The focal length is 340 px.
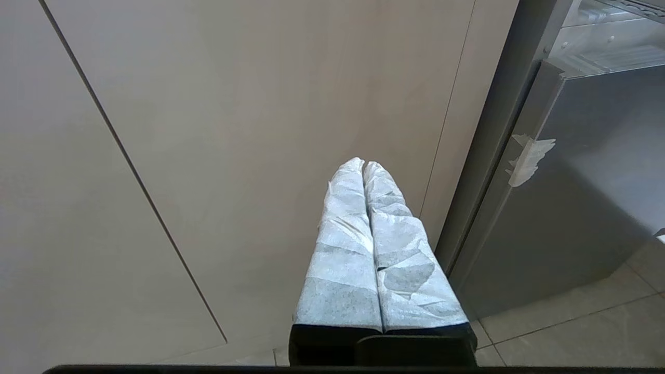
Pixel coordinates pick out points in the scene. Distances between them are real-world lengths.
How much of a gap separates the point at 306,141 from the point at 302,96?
2.44 inches

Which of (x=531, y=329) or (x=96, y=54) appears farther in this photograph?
(x=531, y=329)

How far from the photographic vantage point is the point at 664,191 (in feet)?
2.126

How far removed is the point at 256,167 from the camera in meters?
0.425

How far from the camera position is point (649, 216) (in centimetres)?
71.9

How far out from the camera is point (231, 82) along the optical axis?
342mm

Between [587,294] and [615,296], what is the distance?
7.5 centimetres

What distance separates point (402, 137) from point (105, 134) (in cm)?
34.5

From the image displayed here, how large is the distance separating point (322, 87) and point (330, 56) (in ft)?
0.111

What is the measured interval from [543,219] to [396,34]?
1.390 feet

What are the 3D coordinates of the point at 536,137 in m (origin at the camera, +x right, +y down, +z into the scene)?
(0.254, -0.068, 0.418)

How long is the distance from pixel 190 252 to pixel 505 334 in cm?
81.7

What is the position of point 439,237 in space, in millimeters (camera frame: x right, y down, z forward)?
(216, 94, 681)

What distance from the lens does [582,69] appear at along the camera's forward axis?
1.231 feet

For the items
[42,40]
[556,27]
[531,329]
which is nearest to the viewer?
[42,40]

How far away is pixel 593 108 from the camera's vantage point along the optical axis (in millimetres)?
409

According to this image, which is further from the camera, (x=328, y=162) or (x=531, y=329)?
(x=531, y=329)

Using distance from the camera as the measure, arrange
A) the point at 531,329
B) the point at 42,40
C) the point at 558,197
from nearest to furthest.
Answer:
the point at 42,40
the point at 558,197
the point at 531,329

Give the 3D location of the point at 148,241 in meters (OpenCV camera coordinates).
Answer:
(-0.255, 0.070, 0.463)

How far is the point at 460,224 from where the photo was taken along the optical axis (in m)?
0.609

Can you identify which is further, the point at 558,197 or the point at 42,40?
the point at 558,197

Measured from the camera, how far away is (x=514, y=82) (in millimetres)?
432

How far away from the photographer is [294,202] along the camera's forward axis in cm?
48.6
